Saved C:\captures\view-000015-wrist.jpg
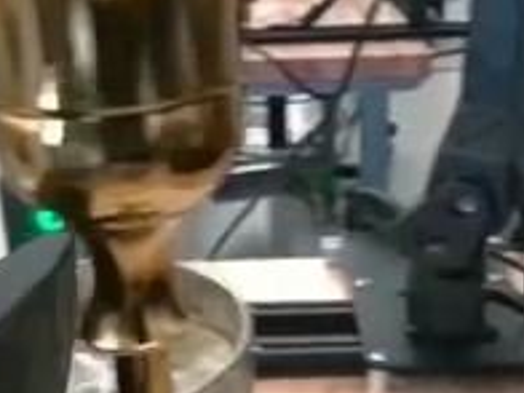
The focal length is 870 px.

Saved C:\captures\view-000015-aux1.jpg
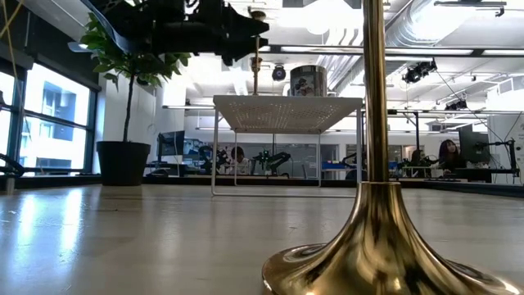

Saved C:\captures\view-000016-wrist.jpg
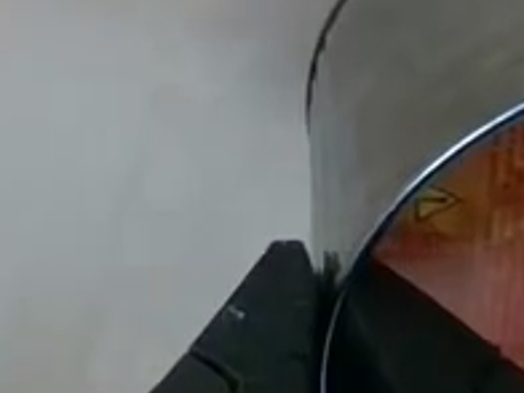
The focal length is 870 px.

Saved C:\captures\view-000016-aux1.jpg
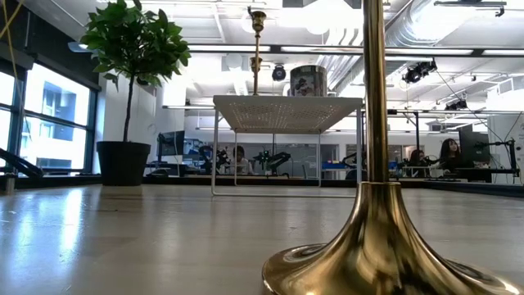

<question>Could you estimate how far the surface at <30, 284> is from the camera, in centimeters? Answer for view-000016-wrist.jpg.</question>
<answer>20.5</answer>
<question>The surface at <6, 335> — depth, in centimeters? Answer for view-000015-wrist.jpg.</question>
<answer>8.1</answer>
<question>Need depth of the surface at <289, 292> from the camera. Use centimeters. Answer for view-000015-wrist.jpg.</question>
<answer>71.2</answer>
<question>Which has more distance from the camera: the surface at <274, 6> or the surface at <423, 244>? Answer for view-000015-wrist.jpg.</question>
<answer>surface at <274, 6></answer>
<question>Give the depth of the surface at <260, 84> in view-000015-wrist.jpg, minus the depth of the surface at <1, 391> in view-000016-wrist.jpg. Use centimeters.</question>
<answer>136.6</answer>
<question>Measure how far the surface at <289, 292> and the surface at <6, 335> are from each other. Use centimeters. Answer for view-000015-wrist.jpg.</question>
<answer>63.7</answer>
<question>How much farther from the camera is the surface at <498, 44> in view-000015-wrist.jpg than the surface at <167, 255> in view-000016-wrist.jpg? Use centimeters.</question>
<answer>32.7</answer>
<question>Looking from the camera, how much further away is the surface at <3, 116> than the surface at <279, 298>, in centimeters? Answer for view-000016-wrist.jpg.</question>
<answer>9.7</answer>
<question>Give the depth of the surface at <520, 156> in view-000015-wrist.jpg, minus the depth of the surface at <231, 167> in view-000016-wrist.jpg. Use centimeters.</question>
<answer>36.0</answer>
